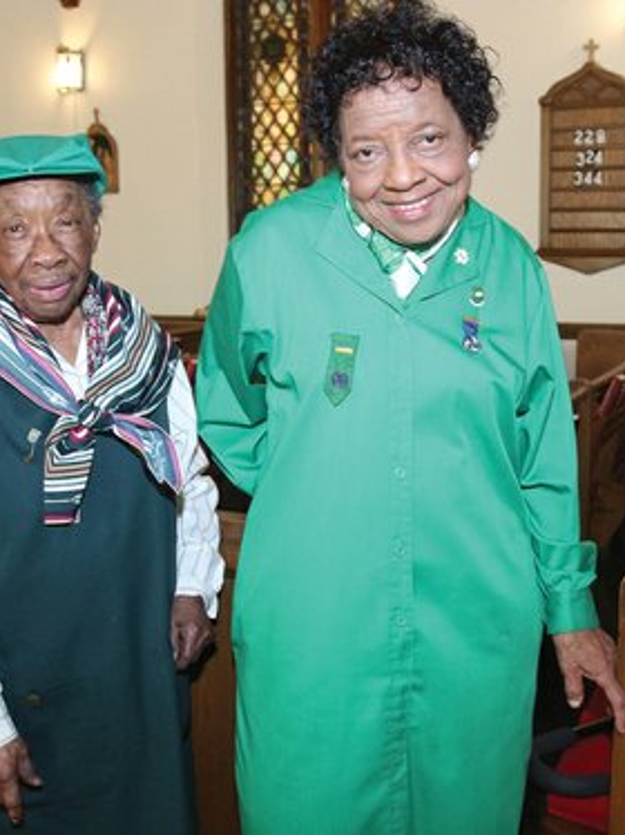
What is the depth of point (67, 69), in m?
8.58
